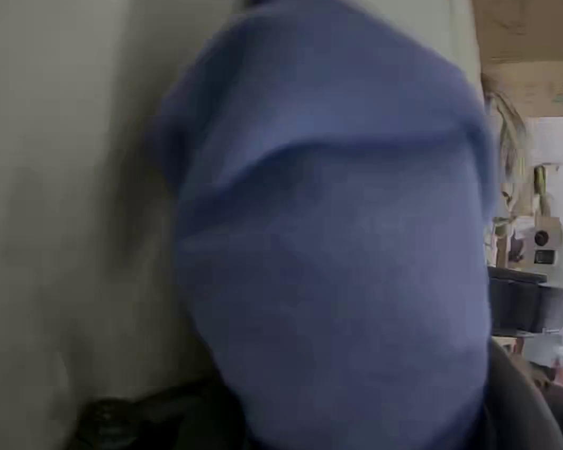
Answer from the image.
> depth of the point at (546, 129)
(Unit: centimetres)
183.7
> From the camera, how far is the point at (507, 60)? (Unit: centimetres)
48.0
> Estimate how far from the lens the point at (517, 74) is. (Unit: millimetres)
509
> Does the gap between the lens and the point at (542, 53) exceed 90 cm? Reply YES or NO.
NO
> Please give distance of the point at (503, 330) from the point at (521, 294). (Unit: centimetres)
3.0
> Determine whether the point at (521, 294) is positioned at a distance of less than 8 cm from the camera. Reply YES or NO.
NO
